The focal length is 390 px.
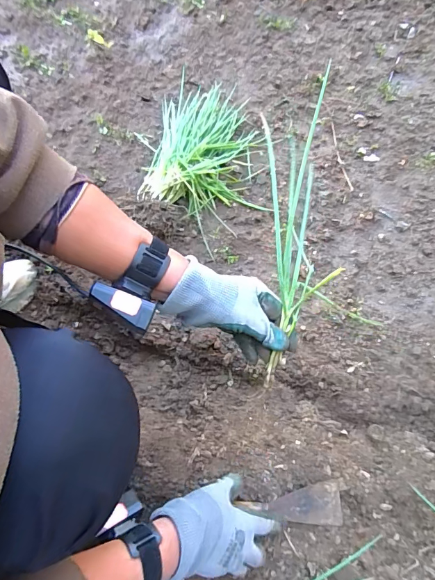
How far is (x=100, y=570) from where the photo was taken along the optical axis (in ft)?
1.199

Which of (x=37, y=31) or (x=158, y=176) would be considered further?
(x=37, y=31)

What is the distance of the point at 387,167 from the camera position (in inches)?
33.30

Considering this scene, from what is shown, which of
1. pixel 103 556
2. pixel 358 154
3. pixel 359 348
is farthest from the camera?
pixel 358 154

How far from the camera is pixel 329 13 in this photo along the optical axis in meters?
1.052

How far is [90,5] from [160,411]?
113.5 cm

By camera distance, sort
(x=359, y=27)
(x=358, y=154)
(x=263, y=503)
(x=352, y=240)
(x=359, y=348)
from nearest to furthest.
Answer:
(x=263, y=503) < (x=359, y=348) < (x=352, y=240) < (x=358, y=154) < (x=359, y=27)

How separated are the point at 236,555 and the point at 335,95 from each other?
3.093ft

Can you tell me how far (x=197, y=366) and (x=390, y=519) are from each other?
14.44 inches

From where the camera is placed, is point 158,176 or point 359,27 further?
point 359,27

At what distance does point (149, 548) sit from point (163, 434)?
0.223m

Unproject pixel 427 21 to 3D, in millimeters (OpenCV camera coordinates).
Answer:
(539, -689, 993)

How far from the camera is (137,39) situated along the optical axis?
1.049 metres

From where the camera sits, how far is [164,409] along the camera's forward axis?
2.121 feet

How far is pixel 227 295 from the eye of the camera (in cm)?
43.1

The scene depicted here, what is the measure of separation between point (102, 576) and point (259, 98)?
951 mm

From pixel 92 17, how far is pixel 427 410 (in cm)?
124.5

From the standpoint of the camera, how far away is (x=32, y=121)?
1.130 ft

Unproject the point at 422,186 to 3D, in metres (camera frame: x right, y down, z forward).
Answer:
(0.435, -0.219, 0.820)

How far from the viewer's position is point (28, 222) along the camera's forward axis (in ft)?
1.197

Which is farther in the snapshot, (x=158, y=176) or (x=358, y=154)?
(x=358, y=154)

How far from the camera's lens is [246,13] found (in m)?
1.070

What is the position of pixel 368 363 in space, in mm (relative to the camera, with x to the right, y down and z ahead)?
(262, 127, 670)
